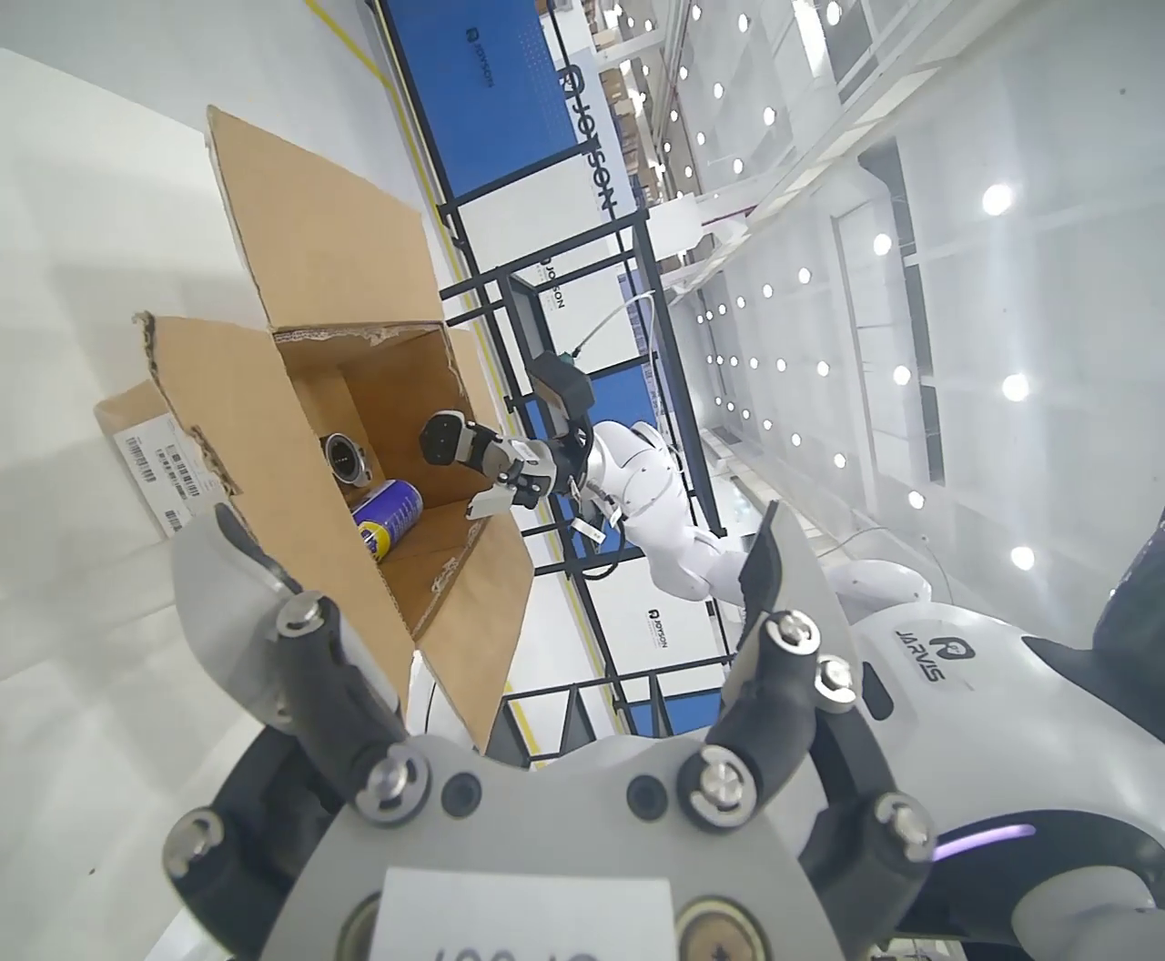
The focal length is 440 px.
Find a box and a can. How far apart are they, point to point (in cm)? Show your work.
Box: pixel (382, 338), depth ≈ 40.6 cm
Can: pixel (394, 505), depth ≈ 49.8 cm
Offset across the image ≈ 16.2 cm
Depth offset = 49.8 − 40.6 = 9.2 cm
Total distance = √(offset across the image² + depth offset²) = √(16.2² + 9.2²) = 18.6 cm
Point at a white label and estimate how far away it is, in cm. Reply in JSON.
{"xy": [434, 915], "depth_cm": 4.4}
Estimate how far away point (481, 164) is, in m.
2.839
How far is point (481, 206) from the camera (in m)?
2.923
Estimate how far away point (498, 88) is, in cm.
268.2
